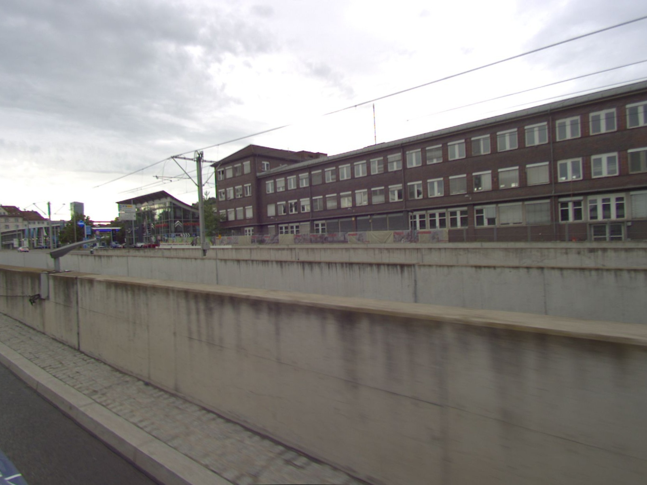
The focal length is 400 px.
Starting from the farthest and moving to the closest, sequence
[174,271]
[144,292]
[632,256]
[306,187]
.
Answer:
[306,187], [144,292], [174,271], [632,256]

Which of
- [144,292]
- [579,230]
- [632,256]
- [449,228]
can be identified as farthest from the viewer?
[449,228]

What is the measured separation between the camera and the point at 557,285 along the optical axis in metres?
10.0

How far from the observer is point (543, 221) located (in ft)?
135

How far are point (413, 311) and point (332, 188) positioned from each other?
46.9 metres

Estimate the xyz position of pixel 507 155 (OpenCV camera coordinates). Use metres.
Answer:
(18.93, -8.72, 42.80)

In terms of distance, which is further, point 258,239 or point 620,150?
point 258,239

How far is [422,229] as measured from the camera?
162 ft

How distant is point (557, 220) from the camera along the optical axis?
40.1 metres

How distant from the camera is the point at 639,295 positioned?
9085mm

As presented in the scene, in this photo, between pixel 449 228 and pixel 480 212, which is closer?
pixel 449 228

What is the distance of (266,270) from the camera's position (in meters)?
16.6

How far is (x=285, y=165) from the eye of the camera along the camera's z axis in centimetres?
7417

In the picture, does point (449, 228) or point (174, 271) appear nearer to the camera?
point (174, 271)

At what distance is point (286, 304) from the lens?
15.9 metres

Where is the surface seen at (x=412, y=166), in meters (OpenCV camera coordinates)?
(10.79, -9.09, 50.09)

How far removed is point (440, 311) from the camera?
39.0 feet

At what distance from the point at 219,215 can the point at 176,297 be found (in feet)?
183

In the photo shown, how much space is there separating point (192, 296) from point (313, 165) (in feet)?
138

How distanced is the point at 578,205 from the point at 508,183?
9095 millimetres

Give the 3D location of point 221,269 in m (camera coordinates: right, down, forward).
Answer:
(-4.80, 1.23, 18.68)

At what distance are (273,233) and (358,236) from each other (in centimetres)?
2070

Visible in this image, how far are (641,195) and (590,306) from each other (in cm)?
3424
